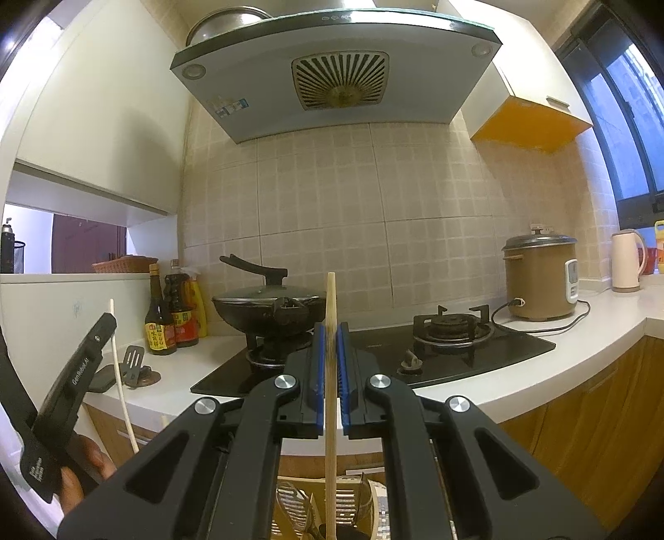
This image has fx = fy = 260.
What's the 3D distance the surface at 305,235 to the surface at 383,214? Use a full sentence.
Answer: The real-world distance between the surface at 305,235 and the surface at 383,214 is approximately 11.0 inches.
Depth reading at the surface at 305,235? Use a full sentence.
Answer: Seen from the camera, the surface at 305,235 lies at a depth of 34.7 inches.
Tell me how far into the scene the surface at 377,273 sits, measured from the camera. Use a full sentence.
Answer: From the viewpoint of this photo, the surface at 377,273 is 34.1 inches away.
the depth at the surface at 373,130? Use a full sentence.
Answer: The surface at 373,130 is at a depth of 34.2 inches.
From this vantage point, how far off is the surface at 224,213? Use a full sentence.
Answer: The depth at the surface at 224,213 is 35.4 inches.
